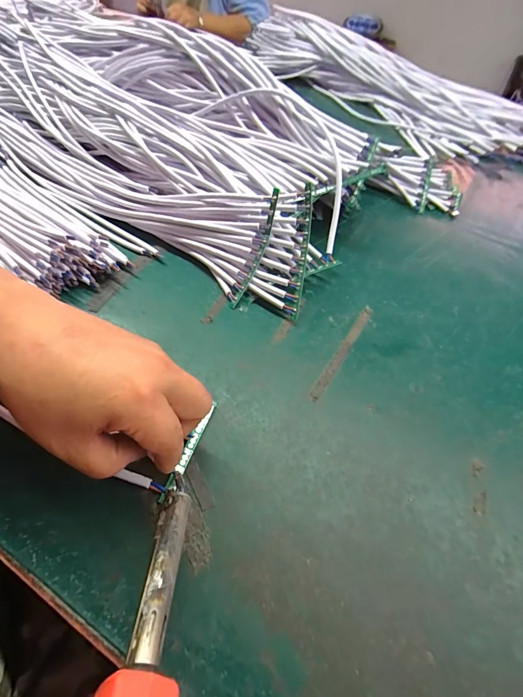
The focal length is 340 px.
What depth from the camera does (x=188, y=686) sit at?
0.564 ft

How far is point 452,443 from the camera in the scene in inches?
10.59

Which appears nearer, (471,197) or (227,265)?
(227,265)

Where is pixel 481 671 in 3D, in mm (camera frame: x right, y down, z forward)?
(120, 177, 186)

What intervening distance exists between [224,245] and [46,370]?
23.7cm

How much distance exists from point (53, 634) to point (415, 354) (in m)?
0.413

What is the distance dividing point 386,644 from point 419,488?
0.096 metres

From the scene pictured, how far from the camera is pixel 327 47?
0.818 m

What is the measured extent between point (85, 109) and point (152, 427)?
0.478m

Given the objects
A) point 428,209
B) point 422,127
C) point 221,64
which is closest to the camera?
point 221,64

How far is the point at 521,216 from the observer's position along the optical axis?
0.516 metres

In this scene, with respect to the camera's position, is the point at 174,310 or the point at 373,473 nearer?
the point at 373,473

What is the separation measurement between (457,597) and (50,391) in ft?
0.851

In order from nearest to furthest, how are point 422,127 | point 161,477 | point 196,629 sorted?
point 196,629
point 161,477
point 422,127

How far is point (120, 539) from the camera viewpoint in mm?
209

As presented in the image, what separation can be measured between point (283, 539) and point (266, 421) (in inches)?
3.30

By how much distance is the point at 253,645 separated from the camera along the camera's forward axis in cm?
18.5

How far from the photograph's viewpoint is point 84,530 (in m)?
0.211

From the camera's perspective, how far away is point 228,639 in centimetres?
18.5

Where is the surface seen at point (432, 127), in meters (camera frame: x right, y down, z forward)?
(0.351, -0.453, 0.695)

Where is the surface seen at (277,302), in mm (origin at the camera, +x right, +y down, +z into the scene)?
(16, -46, 335)

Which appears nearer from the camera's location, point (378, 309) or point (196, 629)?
point (196, 629)

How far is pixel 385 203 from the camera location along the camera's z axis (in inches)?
20.31
